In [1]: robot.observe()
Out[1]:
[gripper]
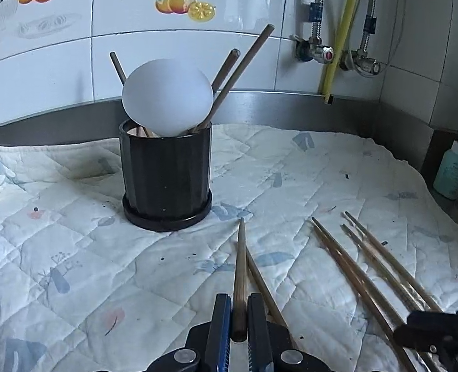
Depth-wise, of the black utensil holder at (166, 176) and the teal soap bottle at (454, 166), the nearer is the black utensil holder.
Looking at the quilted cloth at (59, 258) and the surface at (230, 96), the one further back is the surface at (230, 96).
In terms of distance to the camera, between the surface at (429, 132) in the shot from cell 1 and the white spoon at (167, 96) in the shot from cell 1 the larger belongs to the surface at (429, 132) in the shot from cell 1.
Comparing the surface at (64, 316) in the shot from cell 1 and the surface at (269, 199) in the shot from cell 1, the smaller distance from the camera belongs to the surface at (64, 316) in the shot from cell 1.
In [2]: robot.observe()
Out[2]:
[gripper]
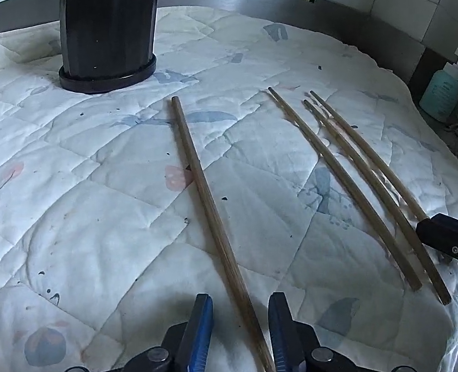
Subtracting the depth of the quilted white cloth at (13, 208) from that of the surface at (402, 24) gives thirty-three centimetres.
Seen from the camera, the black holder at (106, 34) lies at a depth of twenty-two centimetres.
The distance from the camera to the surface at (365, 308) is thirteen centimetres.
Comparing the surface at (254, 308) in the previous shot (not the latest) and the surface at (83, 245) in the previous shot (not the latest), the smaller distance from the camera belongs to the surface at (254, 308) in the previous shot (not the latest).
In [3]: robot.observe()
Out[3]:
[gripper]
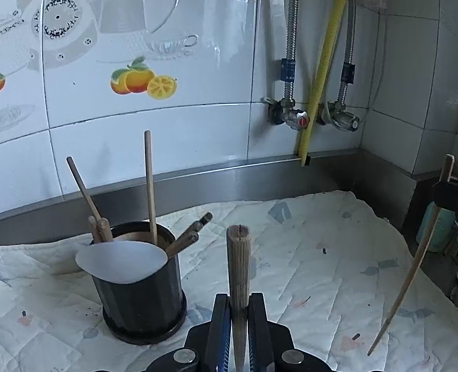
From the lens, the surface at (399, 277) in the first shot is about twenty-six centimetres away.
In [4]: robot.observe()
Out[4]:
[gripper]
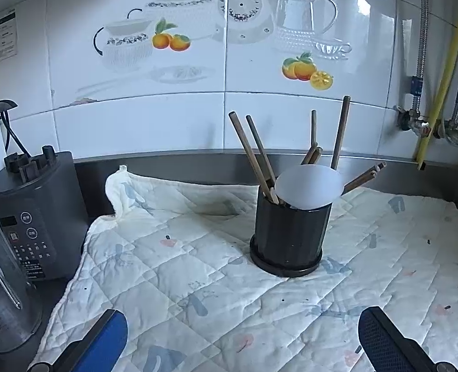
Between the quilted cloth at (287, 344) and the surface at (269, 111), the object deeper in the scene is the surface at (269, 111).
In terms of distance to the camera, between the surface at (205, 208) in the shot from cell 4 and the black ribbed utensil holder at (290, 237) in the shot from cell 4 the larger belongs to the surface at (205, 208) in the shot from cell 4.
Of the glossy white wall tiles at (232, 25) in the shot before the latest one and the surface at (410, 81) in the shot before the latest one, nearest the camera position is the glossy white wall tiles at (232, 25) in the shot before the latest one.
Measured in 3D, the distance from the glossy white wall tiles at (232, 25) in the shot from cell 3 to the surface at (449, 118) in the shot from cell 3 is fifty-six centimetres.
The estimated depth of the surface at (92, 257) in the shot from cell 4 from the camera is forty centimetres.
